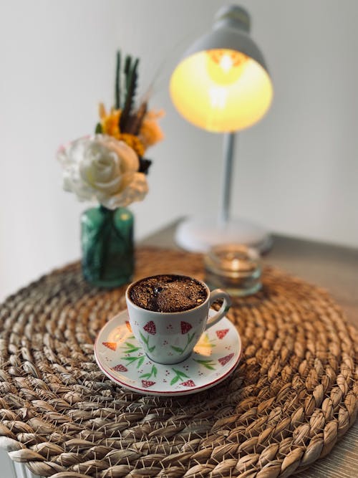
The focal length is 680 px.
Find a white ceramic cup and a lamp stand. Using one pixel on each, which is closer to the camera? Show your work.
White ceramic cup: at (174, 327), depth ≈ 58.4 cm
Lamp stand: at (223, 224), depth ≈ 91.4 cm
Compare the depths: 58.4 < 91.4
Answer: white ceramic cup
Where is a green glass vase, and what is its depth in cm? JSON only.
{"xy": [107, 246], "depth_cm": 76.4}
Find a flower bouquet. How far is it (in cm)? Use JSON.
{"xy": [111, 178], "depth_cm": 68.9}
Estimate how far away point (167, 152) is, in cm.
108.5
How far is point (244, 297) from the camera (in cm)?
74.9
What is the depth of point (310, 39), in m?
0.91
